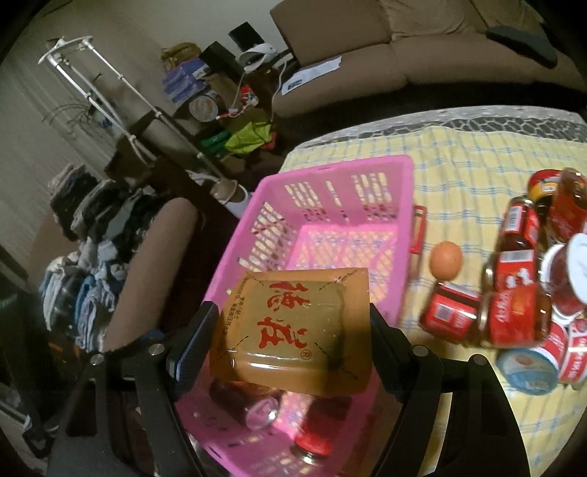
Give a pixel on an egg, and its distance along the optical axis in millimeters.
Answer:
[445, 258], 180 millimeters

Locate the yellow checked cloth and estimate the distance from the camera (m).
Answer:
[458,176], 0.237 m

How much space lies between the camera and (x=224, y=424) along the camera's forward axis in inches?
7.17

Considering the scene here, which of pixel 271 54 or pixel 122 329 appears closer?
pixel 122 329

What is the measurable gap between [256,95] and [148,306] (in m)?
1.005

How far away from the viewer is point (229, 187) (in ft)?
3.598

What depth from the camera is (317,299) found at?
0.347 feet

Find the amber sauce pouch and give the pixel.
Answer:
(293, 330)

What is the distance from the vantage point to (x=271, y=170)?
1311mm

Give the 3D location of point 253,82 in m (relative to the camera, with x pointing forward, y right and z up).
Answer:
(0.845, -0.165, 0.750)

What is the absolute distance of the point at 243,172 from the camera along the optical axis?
1.521 metres

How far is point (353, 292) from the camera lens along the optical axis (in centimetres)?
10.6

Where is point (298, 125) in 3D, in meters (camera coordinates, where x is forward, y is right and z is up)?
(0.925, 0.041, 0.536)

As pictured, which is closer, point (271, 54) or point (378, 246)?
point (378, 246)

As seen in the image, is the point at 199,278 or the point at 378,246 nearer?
the point at 378,246

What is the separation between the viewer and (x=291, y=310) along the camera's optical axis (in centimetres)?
10.4

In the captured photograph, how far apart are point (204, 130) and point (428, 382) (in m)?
1.784

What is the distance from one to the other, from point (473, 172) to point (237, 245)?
1.103ft

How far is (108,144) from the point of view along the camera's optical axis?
89.8 cm
